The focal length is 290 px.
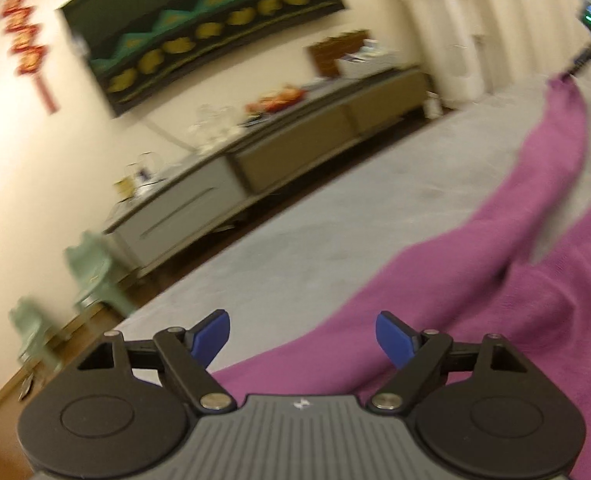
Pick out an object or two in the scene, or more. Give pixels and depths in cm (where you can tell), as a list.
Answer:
- purple garment (475,296)
- grey carpet (301,250): 28.6 cm

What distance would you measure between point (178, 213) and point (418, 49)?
1739mm

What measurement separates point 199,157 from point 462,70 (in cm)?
148.7

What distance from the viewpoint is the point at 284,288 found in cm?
25.4

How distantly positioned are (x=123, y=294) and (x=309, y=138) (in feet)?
3.549

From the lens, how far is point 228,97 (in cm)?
127.7

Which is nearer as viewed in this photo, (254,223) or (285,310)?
(285,310)

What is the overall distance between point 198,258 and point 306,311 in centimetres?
113.4

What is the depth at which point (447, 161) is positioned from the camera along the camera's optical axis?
0.943 feet

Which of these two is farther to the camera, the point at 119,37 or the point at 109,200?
the point at 109,200

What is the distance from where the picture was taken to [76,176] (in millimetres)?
1116

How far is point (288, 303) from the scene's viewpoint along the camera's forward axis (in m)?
0.239

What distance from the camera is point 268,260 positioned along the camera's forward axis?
0.971ft

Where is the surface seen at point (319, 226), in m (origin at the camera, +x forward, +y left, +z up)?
(0.300, -0.025, 0.014)

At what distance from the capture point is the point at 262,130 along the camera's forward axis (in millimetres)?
1116

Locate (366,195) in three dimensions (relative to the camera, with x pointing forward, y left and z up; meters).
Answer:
(0.306, -0.076, 0.048)

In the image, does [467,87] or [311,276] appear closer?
[311,276]

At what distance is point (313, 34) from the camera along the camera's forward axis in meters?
1.279
